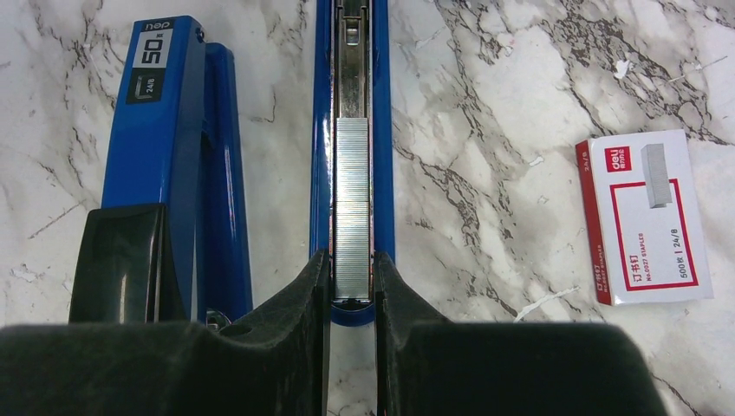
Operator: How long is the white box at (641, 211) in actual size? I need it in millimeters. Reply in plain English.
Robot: A ruler laid along the white box at (641, 211) would read about 67 millimeters.
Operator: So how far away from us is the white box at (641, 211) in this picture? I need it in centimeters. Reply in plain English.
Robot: From the viewpoint of this photo, the white box at (641, 211) is 14.9 centimeters away.
